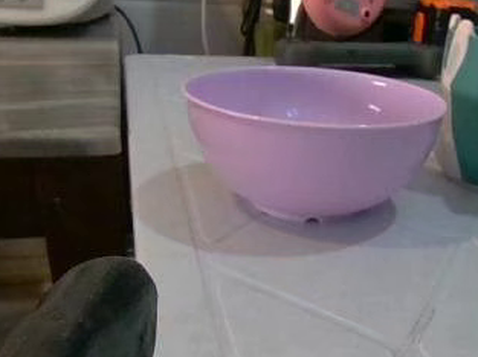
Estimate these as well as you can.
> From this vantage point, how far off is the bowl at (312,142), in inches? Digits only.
11.1
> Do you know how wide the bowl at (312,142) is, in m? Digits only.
0.121
